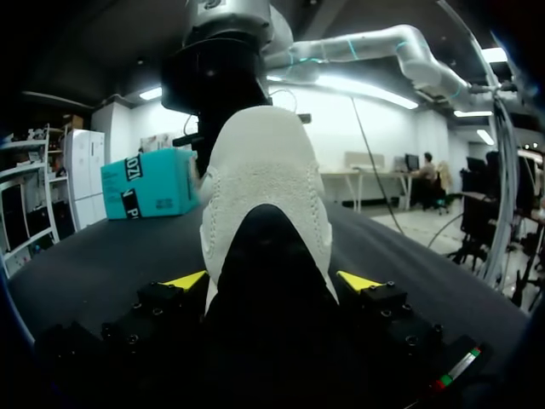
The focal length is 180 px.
Q1. Tell which is farther away: the surface at 178,199 or the surface at 134,242.
A1. The surface at 178,199 lies farther out.

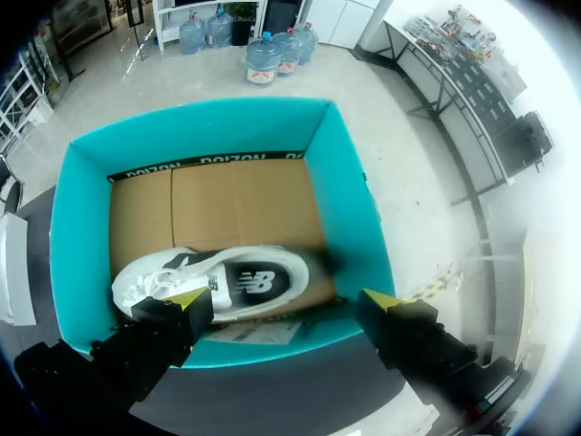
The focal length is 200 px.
Q2. Tell which is farther away: the surface at 188,344 or the surface at 275,197.
A2. The surface at 275,197 lies farther out.

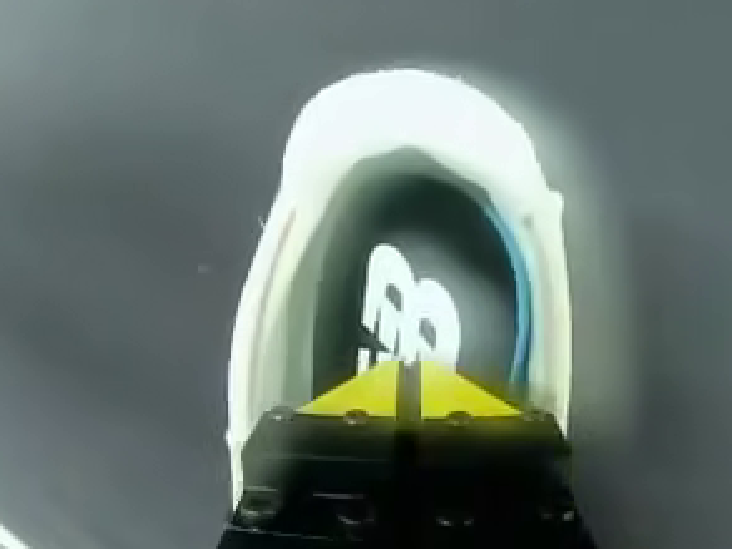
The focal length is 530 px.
Q3. Tell which is farther away: the surface at 620,3 or the surface at 369,475.
A3. The surface at 620,3 lies farther out.

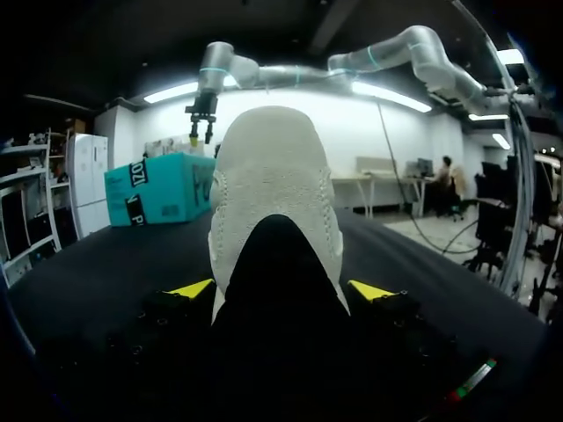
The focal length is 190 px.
Q4. Tell which is farther away: the surface at 256,242 or the surface at 208,153.
A4. The surface at 208,153 lies farther out.

